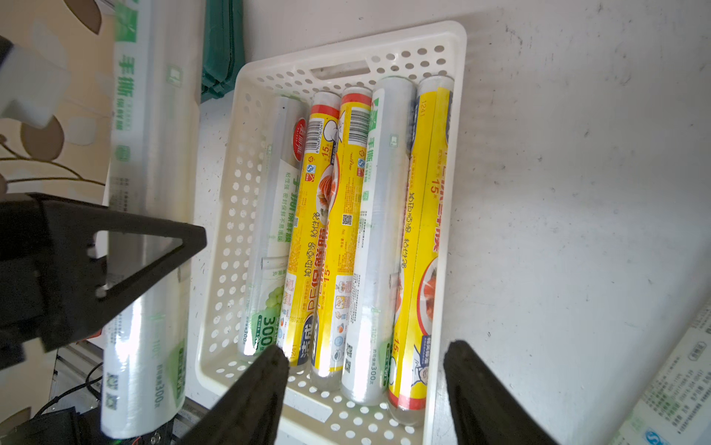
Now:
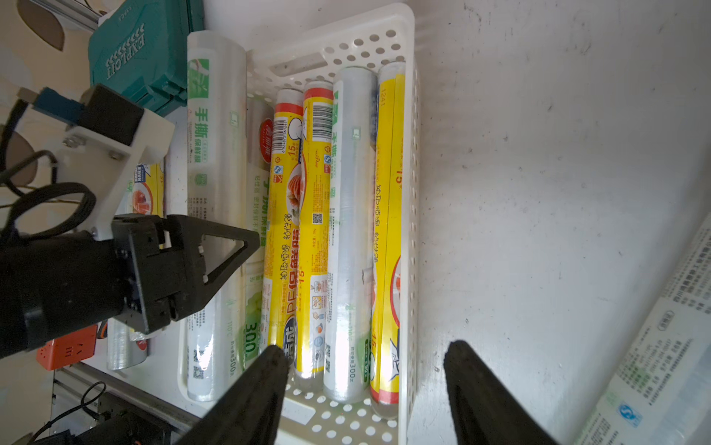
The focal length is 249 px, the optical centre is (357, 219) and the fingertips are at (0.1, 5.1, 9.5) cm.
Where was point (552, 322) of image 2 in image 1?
[576, 343]
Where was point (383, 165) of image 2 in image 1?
[418, 173]
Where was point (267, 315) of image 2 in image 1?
[288, 310]
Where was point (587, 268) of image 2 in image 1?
[615, 293]
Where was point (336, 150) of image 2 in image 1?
[373, 155]
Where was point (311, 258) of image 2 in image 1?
[338, 258]
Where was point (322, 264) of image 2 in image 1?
[348, 265]
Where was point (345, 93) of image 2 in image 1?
[386, 101]
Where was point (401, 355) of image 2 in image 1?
[430, 364]
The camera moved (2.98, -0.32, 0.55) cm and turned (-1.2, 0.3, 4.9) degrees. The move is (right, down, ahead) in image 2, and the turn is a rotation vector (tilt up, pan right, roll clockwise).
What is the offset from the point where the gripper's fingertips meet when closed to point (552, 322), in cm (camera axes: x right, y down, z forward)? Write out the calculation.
Match in image 1: (576, 343)
Lens distortion: small
Without the rotation = (576, 343) rotated by (1.2, -0.3, -4.9) degrees = (581, 317)
Shift in x = 581 - 552 = 29 px
Pixels from centre = 581 - 357 = 224 px
Depth = (focal length · move right - pixels from centre · move ahead) / shift = (249 · 2.98 - 224 · 0.55) / 29 = (742.02 - 123.2) / 29 = 618.82 / 29 = 21.3 cm
Right of the camera ≈ 16.6 cm
Down from the camera ≈ 8.2 cm
Offset = (right, down, depth) - fingertips = (16.6, 8.2, 21.3) - (0.1, 5.1, 9.5) = (16.5, 3.1, 11.8) cm
Between the fingers? no
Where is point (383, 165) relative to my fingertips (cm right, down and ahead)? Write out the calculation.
Match in image 1: (418, 173)
Lens distortion: small
Without the rotation = (418, 173) rotated by (1.2, -0.3, -4.9) degrees = (412, 163)
Shift in x = 412 - 383 = 29 px
Pixels from centre = 412 - 357 = 55 px
Depth = (focal length · move right - pixels from centre · move ahead) / shift = (249 · 2.98 - 55 · 0.55) / 29 = (742.02 - 30.25) / 29 = 711.77 / 29 = 24.5 cm
Right of the camera ≈ 2.6 cm
Down from the camera ≈ -4.9 cm
Offset = (right, down, depth) - fingertips = (2.6, -4.9, 24.5) - (0.1, 5.1, 9.5) = (2.5, -10.0, 15.0) cm
Between the fingers? no
